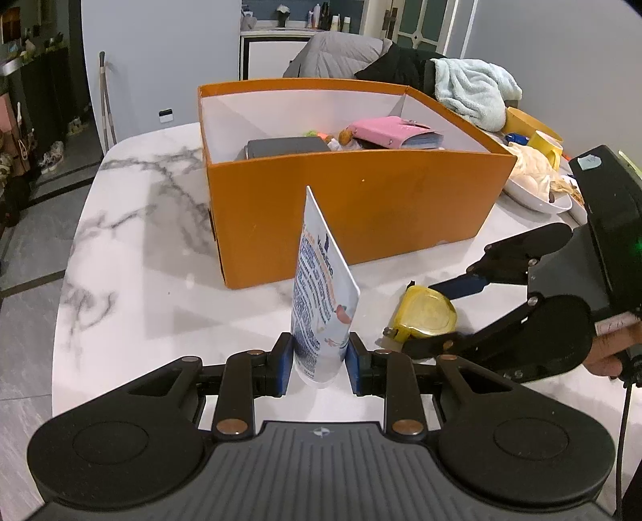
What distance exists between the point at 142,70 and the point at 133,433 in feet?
6.122

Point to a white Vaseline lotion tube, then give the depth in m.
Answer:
[321,289], 0.104 m

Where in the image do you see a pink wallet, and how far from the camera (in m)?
(395, 132), 0.274 m

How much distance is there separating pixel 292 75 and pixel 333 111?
2.428 ft

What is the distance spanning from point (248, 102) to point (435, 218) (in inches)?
10.02

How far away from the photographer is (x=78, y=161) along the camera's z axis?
5.489ft

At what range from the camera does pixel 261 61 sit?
1.498 meters

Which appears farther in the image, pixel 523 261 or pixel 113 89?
pixel 113 89

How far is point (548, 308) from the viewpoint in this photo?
13.9cm

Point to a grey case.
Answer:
(285, 148)

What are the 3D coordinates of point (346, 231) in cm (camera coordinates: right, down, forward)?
(2.0, -2.9, 23.9)

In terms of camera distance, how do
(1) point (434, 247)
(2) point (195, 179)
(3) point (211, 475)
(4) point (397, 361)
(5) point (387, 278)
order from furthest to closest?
1. (2) point (195, 179)
2. (1) point (434, 247)
3. (5) point (387, 278)
4. (4) point (397, 361)
5. (3) point (211, 475)

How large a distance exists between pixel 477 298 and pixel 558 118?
3.196 ft

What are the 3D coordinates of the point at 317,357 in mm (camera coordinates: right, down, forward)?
(-2, 36, 119)

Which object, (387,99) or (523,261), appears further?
(387,99)

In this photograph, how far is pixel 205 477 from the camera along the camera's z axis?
1.69 inches

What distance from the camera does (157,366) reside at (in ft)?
0.623

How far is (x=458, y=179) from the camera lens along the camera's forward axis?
0.783 ft

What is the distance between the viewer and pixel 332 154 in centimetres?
17.8

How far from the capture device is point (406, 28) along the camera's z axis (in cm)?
134.3

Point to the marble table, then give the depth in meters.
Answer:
(141, 281), 0.237 meters

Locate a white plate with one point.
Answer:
[538, 192]

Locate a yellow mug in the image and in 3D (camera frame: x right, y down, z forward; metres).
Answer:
(548, 146), at (0.488, -0.262, 0.468)
